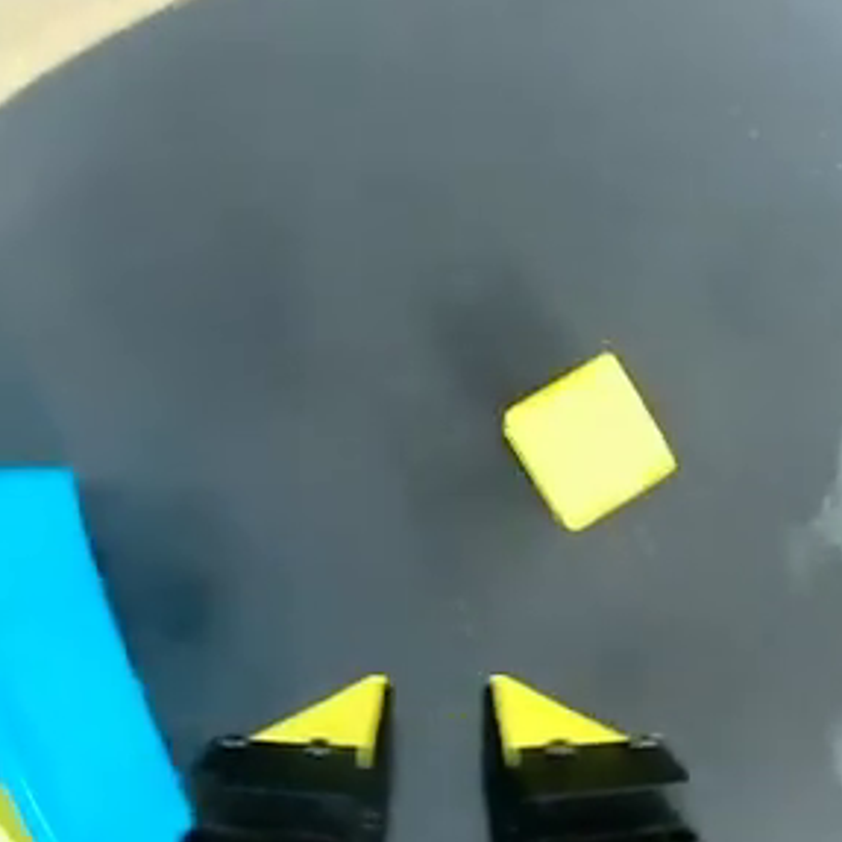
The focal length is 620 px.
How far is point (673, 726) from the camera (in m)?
0.165
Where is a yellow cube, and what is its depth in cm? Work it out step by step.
Location: (588, 438)
Edge pixels: (552, 382), (623, 500)
Span in the image = √((623 - 552)² + (500 - 382)²) = 138 px
True span ≈ 3.2 cm
Distance = focal length · true span / span in the image = 620 · 3.2 / 138 = 14.4 cm
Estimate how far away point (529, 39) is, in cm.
17.0
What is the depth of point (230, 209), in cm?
17.5
